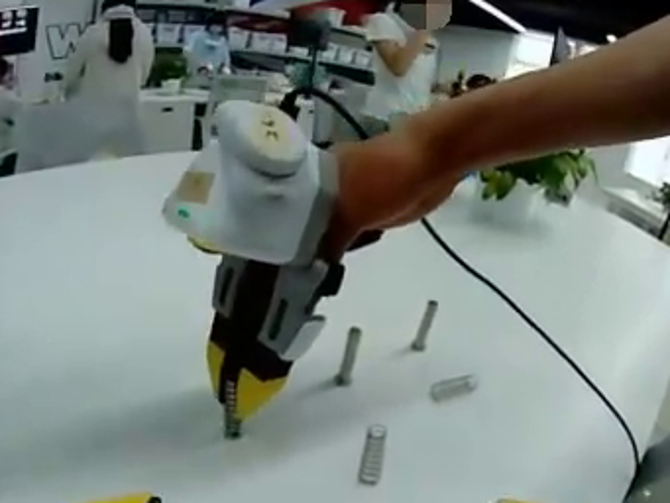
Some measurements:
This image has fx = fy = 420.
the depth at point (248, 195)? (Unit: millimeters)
approx. 178mm
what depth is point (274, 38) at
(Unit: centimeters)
approx. 549.9cm
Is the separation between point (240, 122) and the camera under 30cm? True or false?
true
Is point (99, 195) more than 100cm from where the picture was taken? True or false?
false
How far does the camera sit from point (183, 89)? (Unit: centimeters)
approx. 335.2cm
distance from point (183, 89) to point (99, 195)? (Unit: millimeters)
approx. 3089mm
